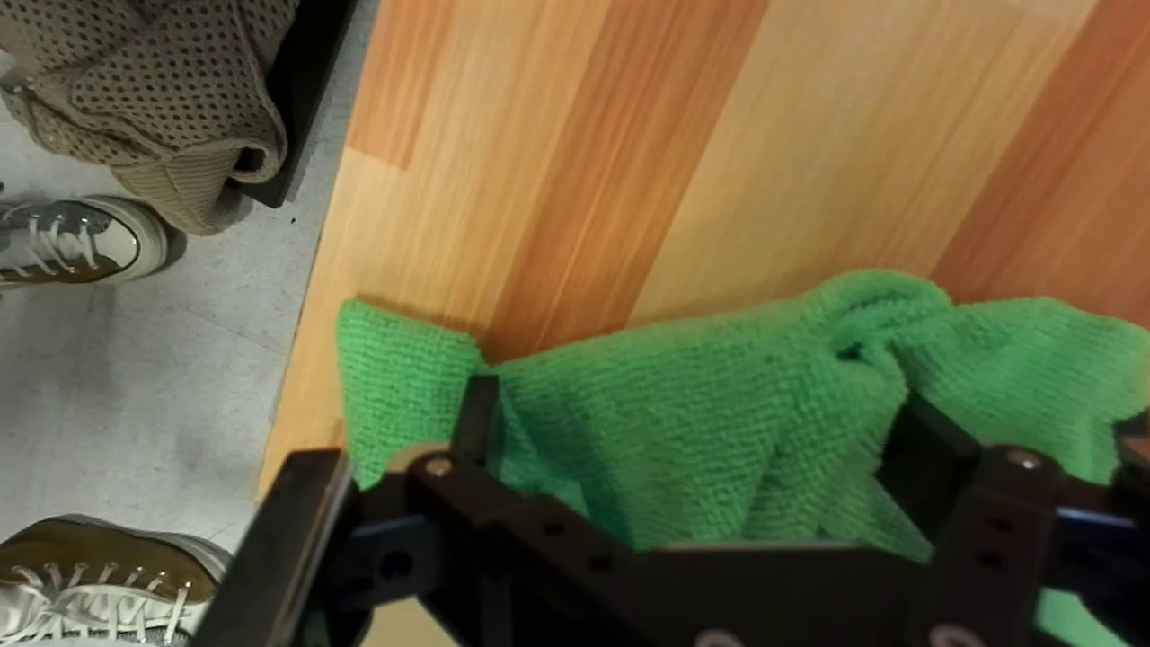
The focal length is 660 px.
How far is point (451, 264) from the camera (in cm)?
15.8
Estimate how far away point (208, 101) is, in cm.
62.3
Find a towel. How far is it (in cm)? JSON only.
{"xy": [720, 396], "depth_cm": 13.8}
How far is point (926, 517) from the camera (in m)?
0.13
